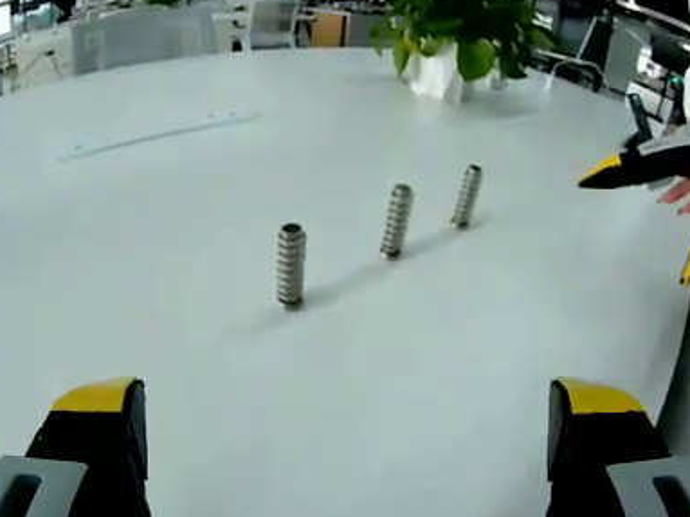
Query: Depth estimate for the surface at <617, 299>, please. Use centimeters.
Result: 26.6 centimeters
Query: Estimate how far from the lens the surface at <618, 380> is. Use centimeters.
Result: 20.0 centimeters
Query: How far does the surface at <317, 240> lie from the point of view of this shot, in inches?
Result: 11.6 inches
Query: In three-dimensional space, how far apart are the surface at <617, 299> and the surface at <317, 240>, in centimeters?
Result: 26.1 centimeters
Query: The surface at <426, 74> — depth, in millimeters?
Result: 697 millimeters
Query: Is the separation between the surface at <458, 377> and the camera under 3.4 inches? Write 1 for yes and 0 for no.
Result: 0
